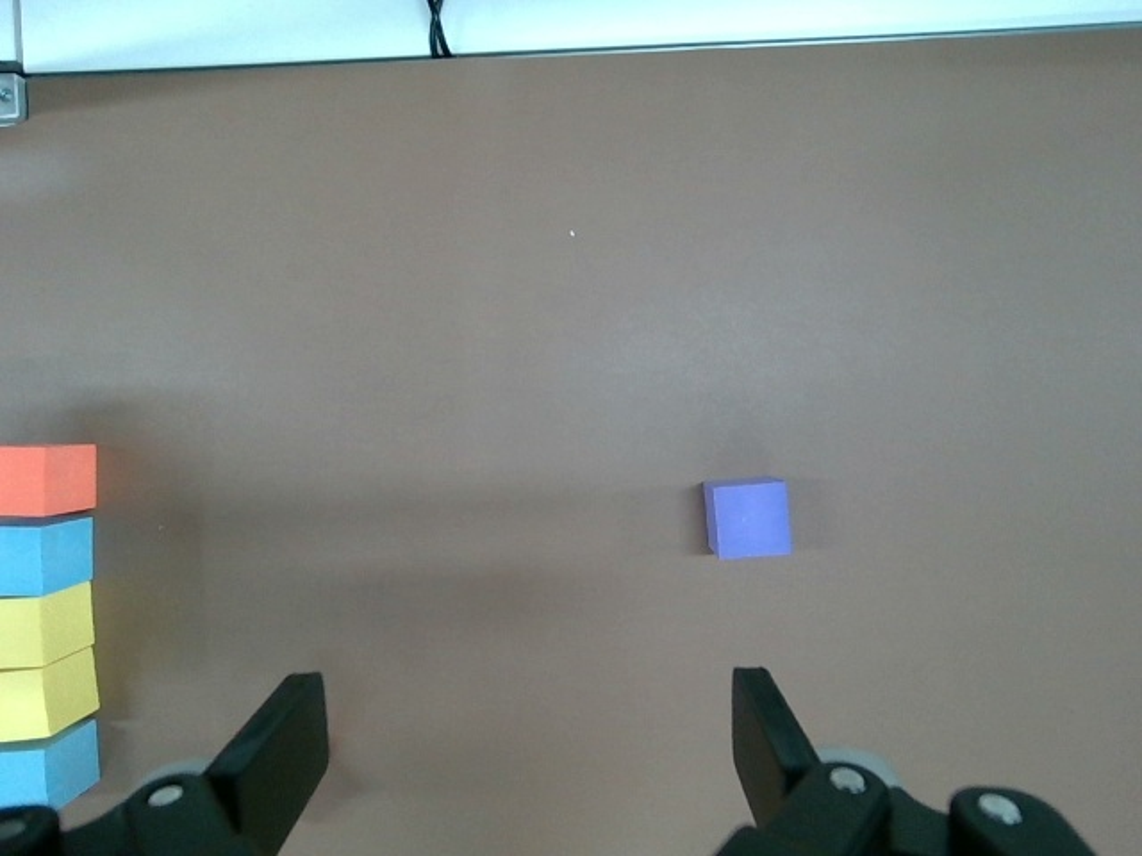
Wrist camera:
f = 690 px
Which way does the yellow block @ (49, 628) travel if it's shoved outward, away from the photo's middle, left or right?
left
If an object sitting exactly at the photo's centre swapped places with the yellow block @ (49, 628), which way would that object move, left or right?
left
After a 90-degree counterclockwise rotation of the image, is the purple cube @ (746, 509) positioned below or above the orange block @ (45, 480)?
above
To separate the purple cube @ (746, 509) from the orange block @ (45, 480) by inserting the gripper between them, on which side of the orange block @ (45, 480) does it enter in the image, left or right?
right
